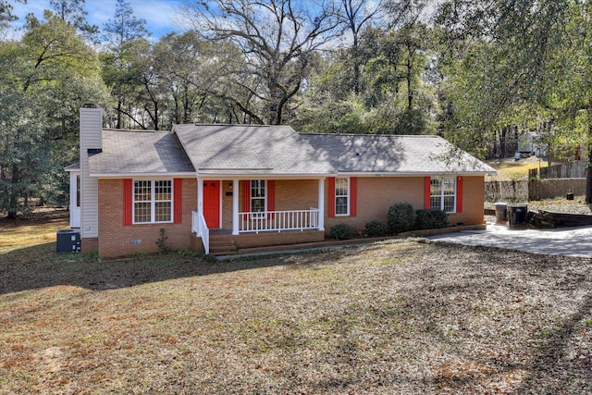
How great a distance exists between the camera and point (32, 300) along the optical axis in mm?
9484

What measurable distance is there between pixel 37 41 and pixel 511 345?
34.5 meters

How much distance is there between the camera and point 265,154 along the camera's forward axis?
16.4 metres

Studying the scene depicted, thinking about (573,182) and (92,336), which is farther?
(573,182)

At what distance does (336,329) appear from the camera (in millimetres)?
6602

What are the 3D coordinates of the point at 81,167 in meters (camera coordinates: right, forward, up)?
(-7.51, 15.13, 1.04)

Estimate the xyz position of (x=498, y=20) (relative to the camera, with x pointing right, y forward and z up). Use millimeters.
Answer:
(3962, 8461, 3464)

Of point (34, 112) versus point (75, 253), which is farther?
point (34, 112)

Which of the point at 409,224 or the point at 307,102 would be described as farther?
the point at 307,102

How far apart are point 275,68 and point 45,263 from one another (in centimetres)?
1954

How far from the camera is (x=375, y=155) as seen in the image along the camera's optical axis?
61.3 feet

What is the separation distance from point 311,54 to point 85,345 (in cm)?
2591

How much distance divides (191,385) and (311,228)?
11.3m

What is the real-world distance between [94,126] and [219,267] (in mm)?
7156

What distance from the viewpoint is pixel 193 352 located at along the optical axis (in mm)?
6023

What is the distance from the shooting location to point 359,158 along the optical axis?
18172 mm

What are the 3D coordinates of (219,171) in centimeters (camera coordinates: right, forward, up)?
(-251, 1421, 85)

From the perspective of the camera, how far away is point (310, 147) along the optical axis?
58.8 feet

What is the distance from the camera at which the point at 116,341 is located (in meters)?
6.59

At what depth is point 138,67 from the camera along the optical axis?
3228 cm

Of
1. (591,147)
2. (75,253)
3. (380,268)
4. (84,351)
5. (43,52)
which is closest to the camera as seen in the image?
(84,351)

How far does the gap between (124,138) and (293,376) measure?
14.3 m

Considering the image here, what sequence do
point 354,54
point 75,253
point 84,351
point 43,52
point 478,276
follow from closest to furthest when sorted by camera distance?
point 84,351
point 478,276
point 75,253
point 354,54
point 43,52
